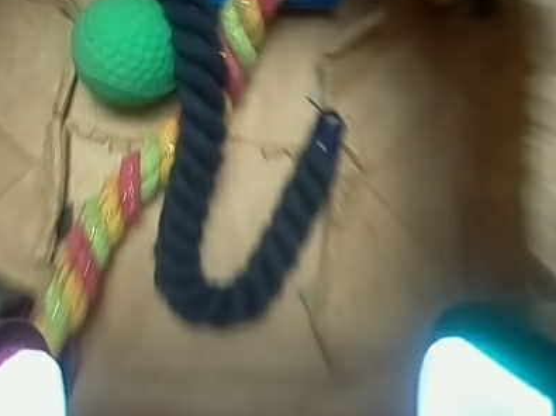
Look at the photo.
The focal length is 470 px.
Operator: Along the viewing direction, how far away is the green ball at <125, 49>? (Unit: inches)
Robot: 6.1 inches.
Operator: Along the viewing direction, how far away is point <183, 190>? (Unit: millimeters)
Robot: 169 millimeters.
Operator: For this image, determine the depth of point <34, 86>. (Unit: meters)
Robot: 0.173 meters.
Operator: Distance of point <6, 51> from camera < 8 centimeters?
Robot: No.
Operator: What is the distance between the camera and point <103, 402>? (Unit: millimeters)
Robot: 172 millimeters.
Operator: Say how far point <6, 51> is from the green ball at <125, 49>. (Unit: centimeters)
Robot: 6.0 centimeters.
